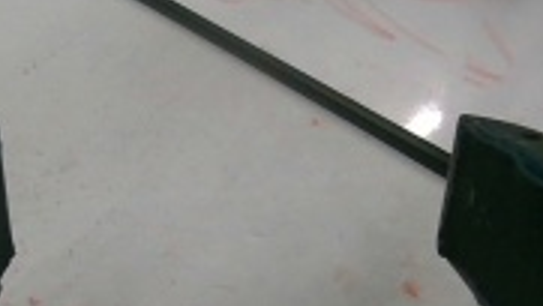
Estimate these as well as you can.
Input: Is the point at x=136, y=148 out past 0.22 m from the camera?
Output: no
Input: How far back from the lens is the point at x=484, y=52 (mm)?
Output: approx. 184 mm
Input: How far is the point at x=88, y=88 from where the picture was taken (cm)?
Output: approx. 19.0 cm
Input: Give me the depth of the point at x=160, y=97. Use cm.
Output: approx. 18.6 cm
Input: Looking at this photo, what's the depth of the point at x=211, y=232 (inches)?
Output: approx. 6.1 in
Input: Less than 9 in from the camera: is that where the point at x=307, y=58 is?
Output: yes
